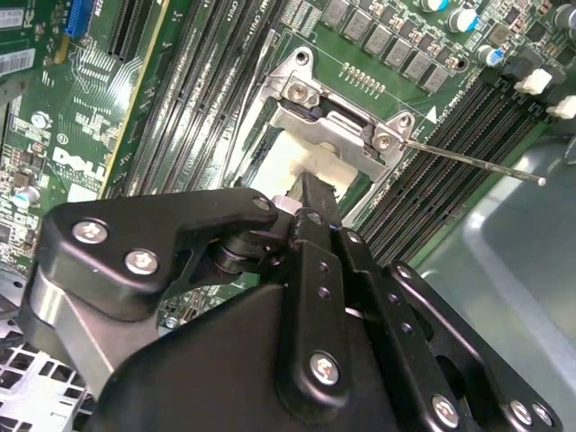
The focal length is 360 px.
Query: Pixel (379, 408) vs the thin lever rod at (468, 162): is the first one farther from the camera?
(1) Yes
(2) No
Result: 2
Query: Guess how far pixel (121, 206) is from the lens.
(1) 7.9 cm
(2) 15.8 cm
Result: 1
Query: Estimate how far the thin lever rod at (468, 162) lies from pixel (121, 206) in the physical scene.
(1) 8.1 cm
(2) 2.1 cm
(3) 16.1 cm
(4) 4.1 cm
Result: 3
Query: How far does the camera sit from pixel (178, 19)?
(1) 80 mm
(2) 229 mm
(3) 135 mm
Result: 3
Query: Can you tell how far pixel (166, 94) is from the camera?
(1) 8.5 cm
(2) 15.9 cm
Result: 2
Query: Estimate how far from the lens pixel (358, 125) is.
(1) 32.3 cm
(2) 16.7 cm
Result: 2
